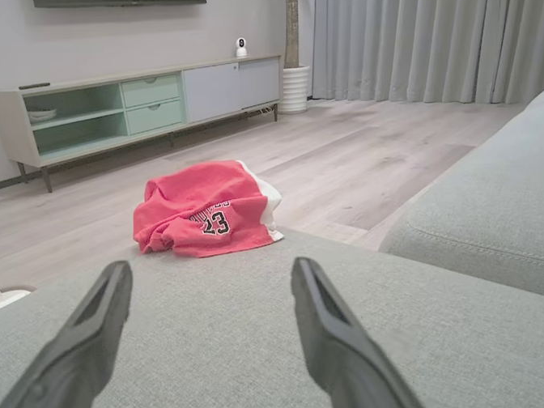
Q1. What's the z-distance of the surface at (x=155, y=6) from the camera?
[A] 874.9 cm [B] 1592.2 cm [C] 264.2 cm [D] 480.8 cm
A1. C

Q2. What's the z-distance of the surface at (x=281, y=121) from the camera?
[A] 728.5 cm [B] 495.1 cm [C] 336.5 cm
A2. C

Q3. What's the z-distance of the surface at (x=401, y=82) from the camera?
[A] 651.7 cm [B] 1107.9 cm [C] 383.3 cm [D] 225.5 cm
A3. C

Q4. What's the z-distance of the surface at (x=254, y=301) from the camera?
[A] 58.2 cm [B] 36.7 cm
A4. B

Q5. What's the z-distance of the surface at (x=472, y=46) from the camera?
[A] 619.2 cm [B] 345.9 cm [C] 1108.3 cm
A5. B

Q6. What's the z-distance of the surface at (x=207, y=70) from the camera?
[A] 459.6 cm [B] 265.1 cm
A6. B

